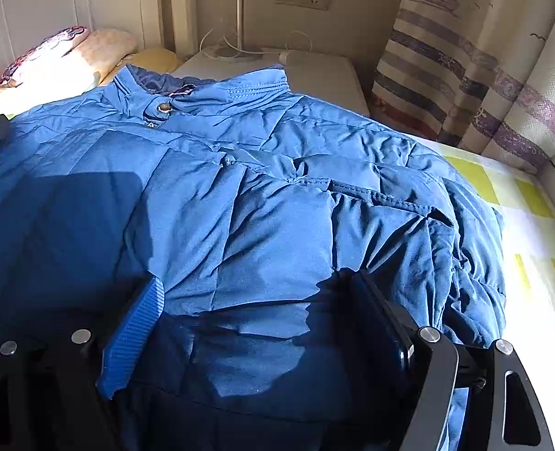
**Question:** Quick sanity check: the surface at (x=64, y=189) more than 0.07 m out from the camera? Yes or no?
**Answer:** yes

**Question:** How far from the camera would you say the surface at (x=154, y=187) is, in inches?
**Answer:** 4.9 in

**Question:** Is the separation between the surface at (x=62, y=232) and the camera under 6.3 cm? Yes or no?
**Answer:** no

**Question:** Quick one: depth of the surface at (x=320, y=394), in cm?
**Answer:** 8.4 cm

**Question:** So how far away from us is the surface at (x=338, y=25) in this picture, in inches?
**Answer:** 28.3 in

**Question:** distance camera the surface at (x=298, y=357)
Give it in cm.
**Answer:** 9.3 cm

